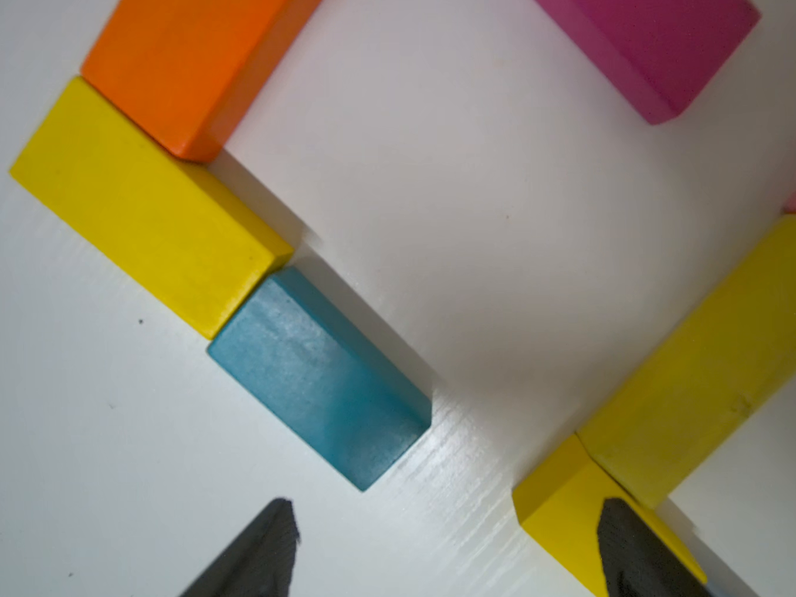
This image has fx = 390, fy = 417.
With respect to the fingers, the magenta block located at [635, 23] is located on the right.
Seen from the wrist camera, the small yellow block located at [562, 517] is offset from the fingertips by four centimetres right.
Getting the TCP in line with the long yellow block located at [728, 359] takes eight centimetres right and two centimetres up.
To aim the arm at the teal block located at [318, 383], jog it three centimetres left and two centimetres up.
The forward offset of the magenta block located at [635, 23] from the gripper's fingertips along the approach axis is five centimetres.
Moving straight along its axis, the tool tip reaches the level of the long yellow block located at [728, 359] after three centimetres.
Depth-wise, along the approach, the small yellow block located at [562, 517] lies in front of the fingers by two centimetres.
